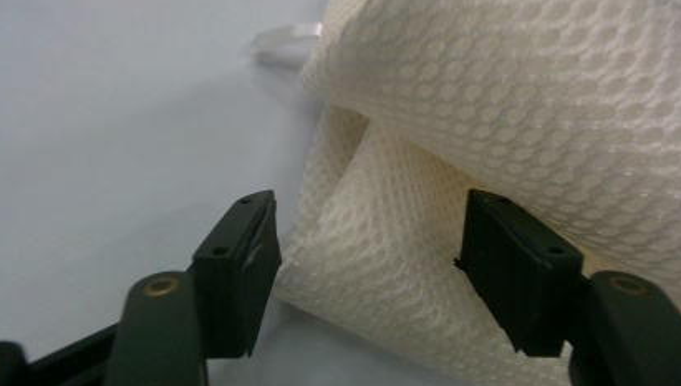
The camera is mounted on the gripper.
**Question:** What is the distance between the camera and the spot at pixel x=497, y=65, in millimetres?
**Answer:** It's roughly 67 mm from the lens.

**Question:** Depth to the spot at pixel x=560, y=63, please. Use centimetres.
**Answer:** Maybe 6.5 cm.

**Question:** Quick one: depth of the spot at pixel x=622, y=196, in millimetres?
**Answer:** Looks like 74 mm.

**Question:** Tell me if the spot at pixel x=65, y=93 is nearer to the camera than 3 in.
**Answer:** No

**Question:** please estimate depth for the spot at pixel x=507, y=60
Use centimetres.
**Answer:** Approximately 6.6 cm.

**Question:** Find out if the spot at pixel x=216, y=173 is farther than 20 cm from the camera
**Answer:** No

